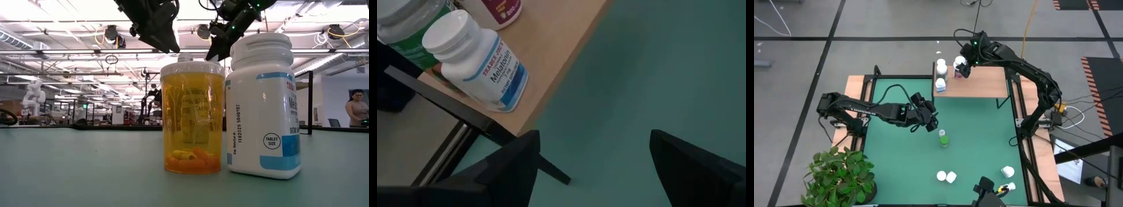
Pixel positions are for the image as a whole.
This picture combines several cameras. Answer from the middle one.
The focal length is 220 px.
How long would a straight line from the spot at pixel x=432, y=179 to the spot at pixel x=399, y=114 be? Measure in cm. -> 218.0 centimeters
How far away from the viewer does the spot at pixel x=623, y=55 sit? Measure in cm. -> 38.0 centimeters
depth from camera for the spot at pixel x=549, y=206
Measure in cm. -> 29.4 centimeters
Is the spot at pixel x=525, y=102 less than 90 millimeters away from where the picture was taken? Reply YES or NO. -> NO
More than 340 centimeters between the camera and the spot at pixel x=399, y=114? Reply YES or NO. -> NO
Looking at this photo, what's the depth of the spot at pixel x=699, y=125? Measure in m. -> 0.274 meters
